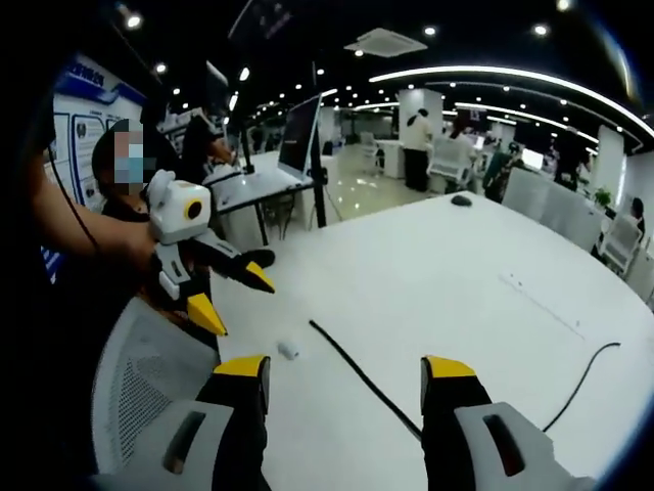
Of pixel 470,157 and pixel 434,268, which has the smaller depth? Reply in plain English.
Between pixel 470,157 and pixel 434,268, the one closer to the camera is pixel 434,268.
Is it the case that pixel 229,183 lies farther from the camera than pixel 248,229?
nope
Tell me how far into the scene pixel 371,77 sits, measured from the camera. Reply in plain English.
The depth at pixel 371,77 is 410cm.
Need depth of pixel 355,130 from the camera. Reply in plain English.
Pixel 355,130 is at a depth of 531cm.
